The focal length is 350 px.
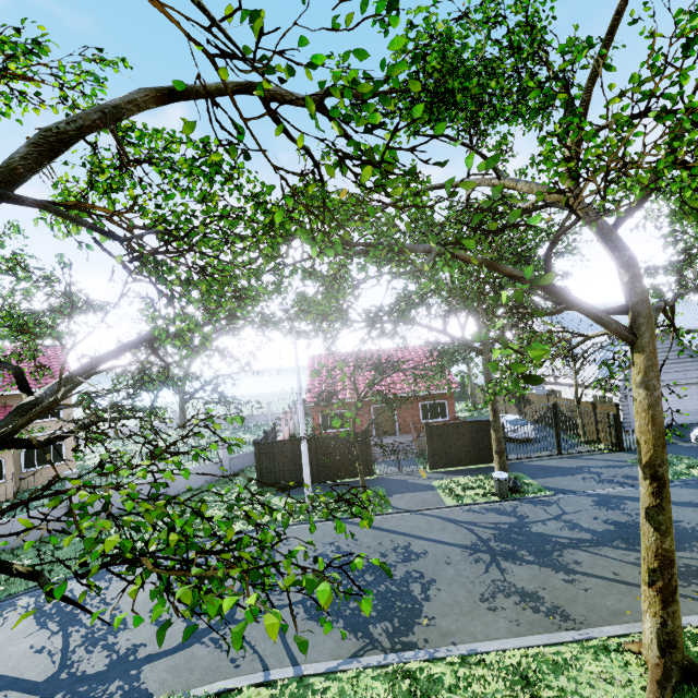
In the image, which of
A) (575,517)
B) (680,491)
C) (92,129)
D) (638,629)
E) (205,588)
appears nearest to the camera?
(205,588)

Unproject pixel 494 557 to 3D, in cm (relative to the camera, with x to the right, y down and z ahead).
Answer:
(446, 640, 1069)

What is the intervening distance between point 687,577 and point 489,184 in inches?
461

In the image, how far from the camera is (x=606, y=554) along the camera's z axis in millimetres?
10336

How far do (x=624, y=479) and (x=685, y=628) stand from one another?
31.1 feet

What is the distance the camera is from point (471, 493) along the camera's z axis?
606 inches

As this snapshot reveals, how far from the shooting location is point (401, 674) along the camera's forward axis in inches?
278

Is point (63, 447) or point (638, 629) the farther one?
point (63, 447)

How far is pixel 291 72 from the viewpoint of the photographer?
9.37 feet

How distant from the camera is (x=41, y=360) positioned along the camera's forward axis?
82.7 feet

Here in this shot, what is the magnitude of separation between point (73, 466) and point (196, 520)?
49.3 ft

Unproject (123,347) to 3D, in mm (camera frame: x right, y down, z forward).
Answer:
(-4217, -31, 6535)

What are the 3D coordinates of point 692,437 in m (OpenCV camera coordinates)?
(18.55, 4.81, 18.88)

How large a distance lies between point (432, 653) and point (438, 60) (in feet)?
38.7

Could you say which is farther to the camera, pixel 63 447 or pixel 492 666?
pixel 63 447

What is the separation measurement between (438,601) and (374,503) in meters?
6.17

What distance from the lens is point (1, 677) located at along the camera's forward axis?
311 inches

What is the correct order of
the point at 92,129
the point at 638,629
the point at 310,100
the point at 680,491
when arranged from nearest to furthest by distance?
1. the point at 310,100
2. the point at 92,129
3. the point at 638,629
4. the point at 680,491

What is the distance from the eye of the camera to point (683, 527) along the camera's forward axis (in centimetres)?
1138

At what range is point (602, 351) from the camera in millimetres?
24156

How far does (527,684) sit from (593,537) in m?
6.57

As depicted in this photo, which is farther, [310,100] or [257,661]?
[257,661]

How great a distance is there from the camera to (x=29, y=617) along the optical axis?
9.92m
